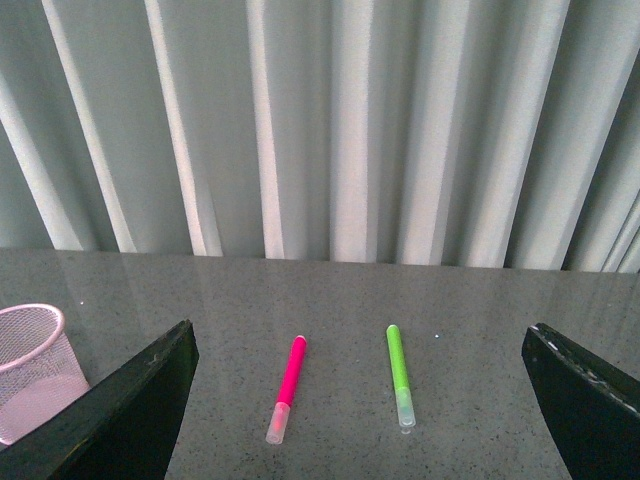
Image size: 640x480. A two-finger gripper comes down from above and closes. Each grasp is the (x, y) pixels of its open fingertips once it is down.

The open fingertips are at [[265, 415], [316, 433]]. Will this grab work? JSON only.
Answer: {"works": false, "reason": "off_balance"}

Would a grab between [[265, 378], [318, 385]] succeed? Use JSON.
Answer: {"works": true}

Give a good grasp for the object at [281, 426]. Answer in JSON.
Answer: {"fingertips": [[273, 384], [307, 388]]}

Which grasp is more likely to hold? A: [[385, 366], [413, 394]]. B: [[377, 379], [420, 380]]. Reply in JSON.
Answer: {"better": "B", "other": "slips"}

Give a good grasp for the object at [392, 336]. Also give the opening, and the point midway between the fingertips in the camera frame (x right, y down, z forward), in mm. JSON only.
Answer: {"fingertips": [[381, 373], [415, 374]], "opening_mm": 37, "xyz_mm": [85, 142, 436]}

